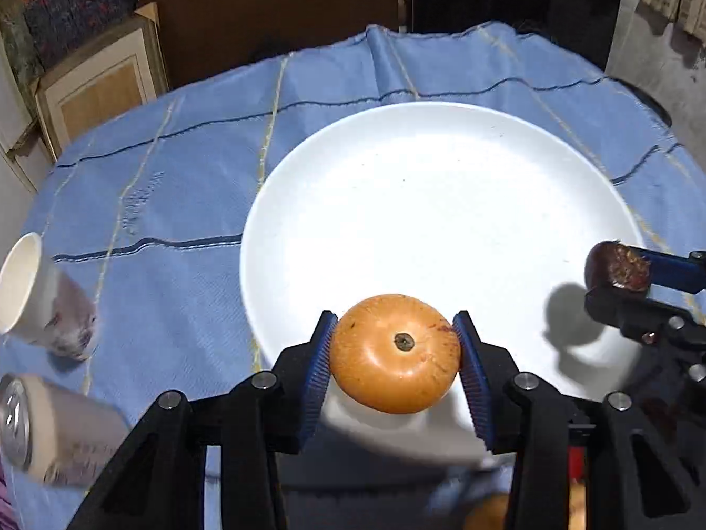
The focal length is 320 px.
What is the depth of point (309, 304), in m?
0.184
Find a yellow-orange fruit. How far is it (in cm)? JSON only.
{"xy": [395, 352], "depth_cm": 9.5}
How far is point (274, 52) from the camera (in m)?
0.917
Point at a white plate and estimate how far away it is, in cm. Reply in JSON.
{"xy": [425, 188], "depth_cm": 24.0}
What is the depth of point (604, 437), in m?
0.054
